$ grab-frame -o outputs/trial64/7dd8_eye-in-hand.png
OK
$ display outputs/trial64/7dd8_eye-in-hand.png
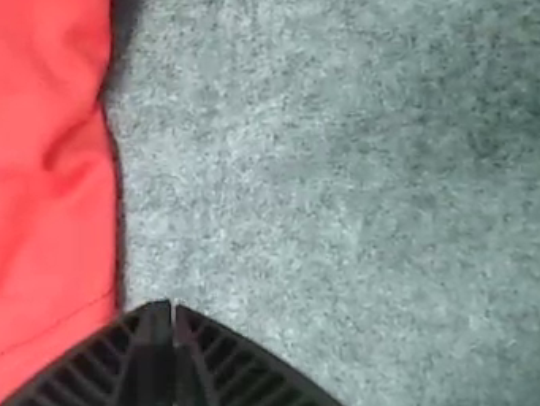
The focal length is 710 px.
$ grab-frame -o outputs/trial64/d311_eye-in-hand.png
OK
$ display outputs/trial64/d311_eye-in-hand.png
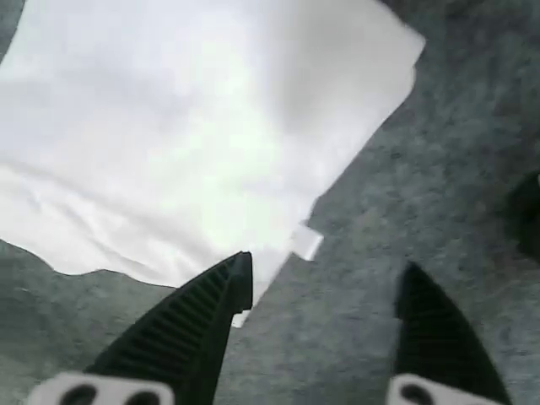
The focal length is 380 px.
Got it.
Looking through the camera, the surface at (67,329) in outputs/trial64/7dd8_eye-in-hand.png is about 231 mm away.
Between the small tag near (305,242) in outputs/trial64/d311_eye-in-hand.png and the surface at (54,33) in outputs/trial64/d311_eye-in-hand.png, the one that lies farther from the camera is the small tag near (305,242) in outputs/trial64/d311_eye-in-hand.png.
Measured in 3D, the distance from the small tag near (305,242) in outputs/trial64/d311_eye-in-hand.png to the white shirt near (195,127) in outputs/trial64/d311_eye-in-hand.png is 86 mm.
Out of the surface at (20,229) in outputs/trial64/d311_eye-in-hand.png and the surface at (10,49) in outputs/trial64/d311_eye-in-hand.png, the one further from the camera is the surface at (20,229) in outputs/trial64/d311_eye-in-hand.png.
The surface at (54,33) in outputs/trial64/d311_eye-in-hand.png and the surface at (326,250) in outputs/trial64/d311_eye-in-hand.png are 170 mm apart.
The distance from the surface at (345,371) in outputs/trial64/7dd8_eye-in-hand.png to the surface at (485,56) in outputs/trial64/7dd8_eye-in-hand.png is 106 mm.
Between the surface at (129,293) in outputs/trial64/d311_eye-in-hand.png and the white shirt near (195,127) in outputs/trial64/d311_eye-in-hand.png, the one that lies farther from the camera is the surface at (129,293) in outputs/trial64/d311_eye-in-hand.png.
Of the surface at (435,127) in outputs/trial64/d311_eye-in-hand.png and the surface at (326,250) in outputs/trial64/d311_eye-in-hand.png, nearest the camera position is the surface at (435,127) in outputs/trial64/d311_eye-in-hand.png.
